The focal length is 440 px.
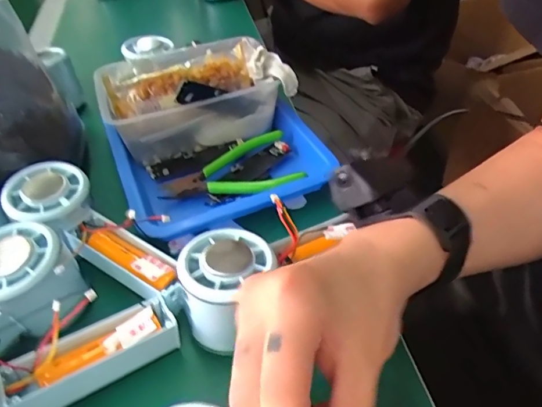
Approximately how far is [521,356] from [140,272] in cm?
28.6

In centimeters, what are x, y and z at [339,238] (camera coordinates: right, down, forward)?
(4.8, 2.4, 30.8)

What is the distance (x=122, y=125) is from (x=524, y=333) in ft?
1.180

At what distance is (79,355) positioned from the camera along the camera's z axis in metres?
0.254

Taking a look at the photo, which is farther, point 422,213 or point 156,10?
point 156,10

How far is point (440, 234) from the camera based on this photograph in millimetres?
260

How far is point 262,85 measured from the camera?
0.402 meters

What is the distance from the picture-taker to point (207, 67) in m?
0.395

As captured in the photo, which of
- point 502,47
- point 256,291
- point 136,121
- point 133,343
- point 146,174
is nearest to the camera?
point 256,291

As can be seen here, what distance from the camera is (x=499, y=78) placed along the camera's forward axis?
1.085 metres

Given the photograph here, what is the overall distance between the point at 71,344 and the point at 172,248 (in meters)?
0.107

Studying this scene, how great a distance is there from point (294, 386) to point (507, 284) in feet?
0.830

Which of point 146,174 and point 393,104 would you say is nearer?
point 146,174

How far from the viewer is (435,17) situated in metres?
0.763

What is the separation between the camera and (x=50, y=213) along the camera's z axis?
303 mm

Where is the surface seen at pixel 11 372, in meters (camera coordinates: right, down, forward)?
(-0.143, 0.093, 0.242)

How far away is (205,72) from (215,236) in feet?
0.599

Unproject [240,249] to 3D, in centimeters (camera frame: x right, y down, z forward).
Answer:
(-1.9, 2.8, 26.6)

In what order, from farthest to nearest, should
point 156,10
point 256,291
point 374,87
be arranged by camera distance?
point 156,10, point 374,87, point 256,291

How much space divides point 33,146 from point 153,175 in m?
0.100

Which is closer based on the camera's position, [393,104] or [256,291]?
[256,291]

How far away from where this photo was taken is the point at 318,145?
1.295 ft

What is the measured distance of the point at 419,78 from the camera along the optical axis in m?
0.811
